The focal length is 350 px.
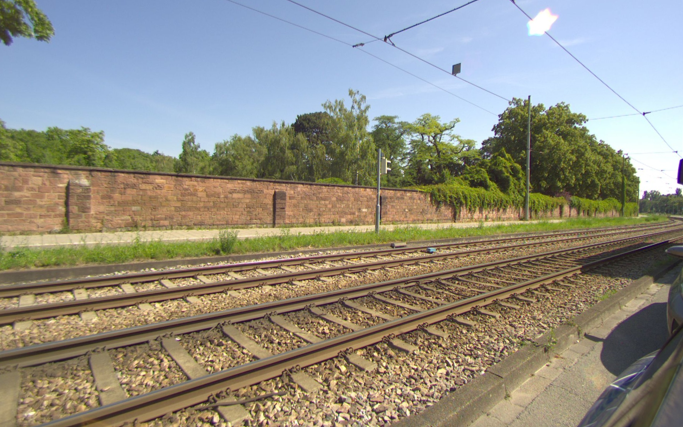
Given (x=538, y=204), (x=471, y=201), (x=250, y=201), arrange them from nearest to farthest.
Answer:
(x=250, y=201), (x=471, y=201), (x=538, y=204)

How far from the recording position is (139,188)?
12.3m

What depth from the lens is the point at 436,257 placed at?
32.4 feet

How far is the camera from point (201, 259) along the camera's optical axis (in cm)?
793

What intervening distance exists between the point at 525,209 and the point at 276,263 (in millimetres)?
32917

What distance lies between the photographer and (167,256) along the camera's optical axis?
25.3 ft

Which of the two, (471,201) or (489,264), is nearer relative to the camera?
(489,264)

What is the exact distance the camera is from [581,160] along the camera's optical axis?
46.9m

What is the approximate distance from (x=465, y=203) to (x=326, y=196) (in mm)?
12910

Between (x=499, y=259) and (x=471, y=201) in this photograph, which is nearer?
(x=499, y=259)

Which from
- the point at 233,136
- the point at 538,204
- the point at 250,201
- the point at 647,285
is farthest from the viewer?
the point at 233,136

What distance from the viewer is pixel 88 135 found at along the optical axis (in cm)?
6092

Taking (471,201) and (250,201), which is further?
(471,201)

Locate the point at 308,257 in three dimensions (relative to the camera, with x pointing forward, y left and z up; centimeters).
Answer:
(890, 83, -106)

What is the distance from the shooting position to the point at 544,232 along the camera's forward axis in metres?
20.9

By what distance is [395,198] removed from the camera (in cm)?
2119

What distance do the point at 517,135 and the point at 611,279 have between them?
53197 mm

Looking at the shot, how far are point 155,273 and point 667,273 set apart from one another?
11324mm

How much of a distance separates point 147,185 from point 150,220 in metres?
1.18

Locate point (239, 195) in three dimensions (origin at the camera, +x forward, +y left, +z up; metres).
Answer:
(14.75, 4.27, 0.72)

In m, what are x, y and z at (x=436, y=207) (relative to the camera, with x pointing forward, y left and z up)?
(23.94, -6.36, 0.39)

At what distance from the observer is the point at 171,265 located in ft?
24.7

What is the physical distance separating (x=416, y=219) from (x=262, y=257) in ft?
50.3
